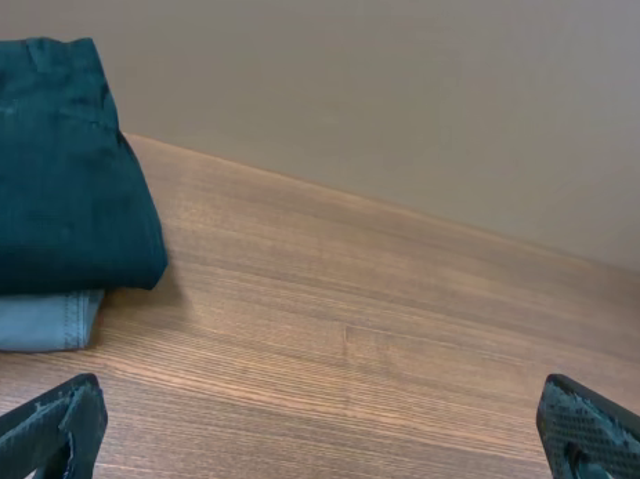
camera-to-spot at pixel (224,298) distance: 37.2 centimeters.
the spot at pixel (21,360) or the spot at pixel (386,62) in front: The spot at pixel (21,360).
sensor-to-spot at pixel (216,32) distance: 52.0 centimeters.
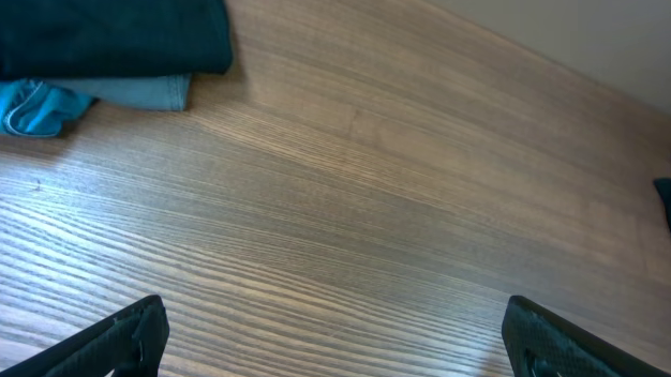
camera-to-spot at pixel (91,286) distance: 27.4 centimeters.
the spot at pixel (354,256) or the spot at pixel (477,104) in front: The spot at pixel (354,256).
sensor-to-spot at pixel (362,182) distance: 39.8 centimeters.
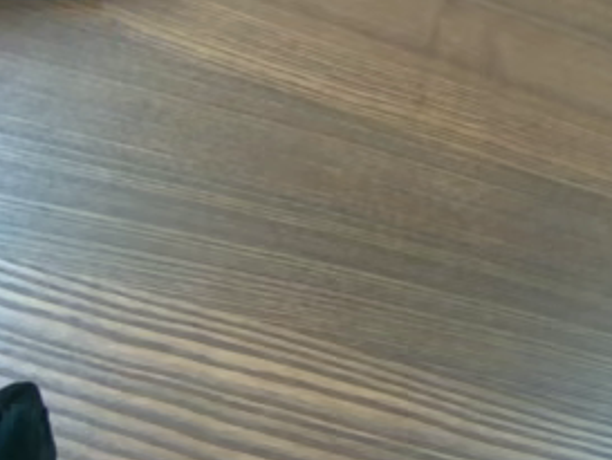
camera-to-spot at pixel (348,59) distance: 39.0 centimeters.
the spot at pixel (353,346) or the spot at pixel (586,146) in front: The spot at pixel (353,346).
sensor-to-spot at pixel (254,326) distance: 33.5 centimeters.
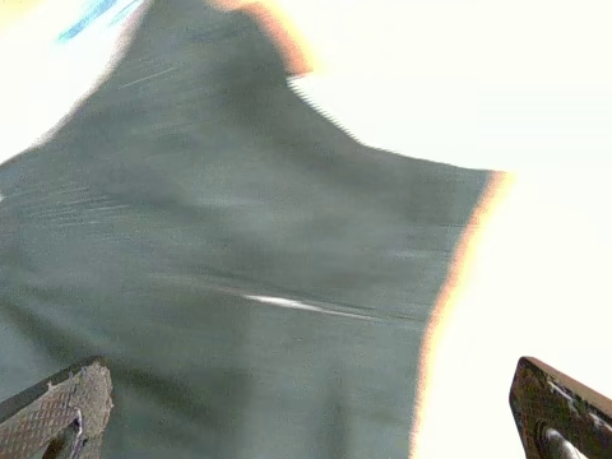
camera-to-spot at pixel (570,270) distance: 37.0 centimeters.
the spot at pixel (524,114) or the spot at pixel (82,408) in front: The spot at pixel (82,408).
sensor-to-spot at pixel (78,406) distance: 8.3 centimeters.
